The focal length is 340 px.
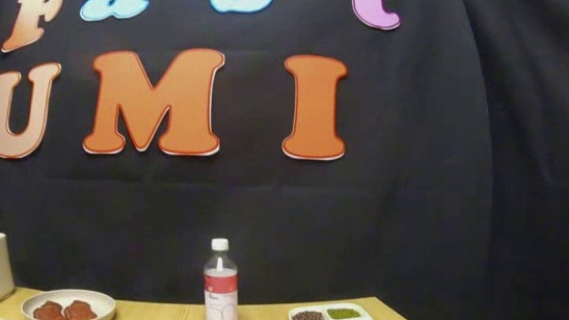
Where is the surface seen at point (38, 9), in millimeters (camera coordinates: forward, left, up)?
(774, 766, 590)

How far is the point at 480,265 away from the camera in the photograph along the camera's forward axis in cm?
74.4

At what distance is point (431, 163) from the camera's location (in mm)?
800

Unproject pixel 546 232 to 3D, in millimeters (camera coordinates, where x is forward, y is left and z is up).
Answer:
(601, -614, -167)

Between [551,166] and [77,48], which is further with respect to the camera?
[77,48]

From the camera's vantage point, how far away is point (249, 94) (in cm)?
79.1

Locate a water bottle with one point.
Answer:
(221, 286)

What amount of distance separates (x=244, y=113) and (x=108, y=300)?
56.2 centimetres

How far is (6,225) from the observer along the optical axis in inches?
27.18

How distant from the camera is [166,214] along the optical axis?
28.97 inches

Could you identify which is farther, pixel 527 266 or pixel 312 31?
pixel 312 31

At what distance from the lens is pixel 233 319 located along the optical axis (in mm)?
522

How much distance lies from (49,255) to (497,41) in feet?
4.50

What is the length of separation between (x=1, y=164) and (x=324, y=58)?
3.073 ft

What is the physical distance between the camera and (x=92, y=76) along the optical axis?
760 mm

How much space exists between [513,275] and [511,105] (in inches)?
19.45

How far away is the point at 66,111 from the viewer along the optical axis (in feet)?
2.44

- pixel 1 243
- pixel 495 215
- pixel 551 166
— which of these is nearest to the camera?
pixel 1 243
